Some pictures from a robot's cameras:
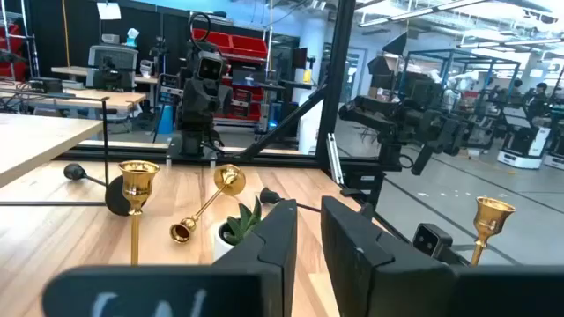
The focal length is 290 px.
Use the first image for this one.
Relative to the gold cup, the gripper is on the right.
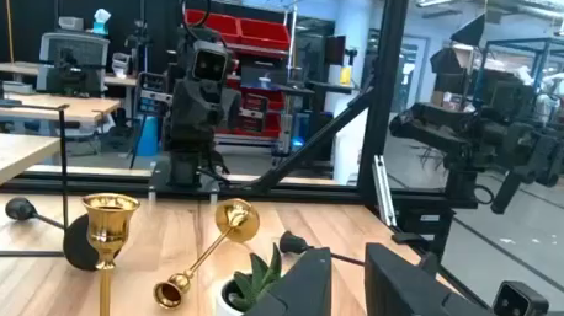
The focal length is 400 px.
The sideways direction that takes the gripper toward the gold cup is left.
